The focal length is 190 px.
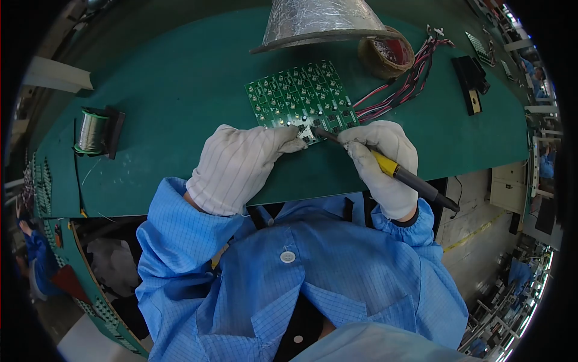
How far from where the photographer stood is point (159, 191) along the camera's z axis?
0.186m

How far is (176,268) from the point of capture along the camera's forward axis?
184mm

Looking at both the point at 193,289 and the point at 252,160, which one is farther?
the point at 193,289

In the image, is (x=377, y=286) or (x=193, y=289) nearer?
(x=377, y=286)

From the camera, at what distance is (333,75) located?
0.783 ft

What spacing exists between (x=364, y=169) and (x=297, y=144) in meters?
0.077

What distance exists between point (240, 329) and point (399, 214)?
0.793ft

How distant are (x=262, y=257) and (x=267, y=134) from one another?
0.536 feet

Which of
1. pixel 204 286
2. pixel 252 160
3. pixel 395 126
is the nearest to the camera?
pixel 252 160

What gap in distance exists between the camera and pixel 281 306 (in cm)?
15.6

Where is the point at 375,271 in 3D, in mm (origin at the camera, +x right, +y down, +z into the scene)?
(116, 116, 201)

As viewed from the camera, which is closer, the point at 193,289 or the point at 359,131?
the point at 359,131

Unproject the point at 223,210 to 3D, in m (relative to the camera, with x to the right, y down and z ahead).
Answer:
(-0.070, 0.032, 0.198)

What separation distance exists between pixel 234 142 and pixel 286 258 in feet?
0.531

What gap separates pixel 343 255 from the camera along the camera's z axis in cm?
23.4

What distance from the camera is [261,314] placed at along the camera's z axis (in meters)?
0.148

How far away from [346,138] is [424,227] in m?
0.200

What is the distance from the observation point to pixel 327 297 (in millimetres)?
172

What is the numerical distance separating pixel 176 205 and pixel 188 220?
22mm

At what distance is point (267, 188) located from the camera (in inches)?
11.37

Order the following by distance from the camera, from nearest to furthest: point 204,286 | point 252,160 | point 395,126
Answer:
point 252,160 → point 395,126 → point 204,286

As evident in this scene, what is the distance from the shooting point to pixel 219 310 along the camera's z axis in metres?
0.163

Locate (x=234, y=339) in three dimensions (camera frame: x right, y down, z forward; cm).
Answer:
(-5.3, 15.9, 13.2)
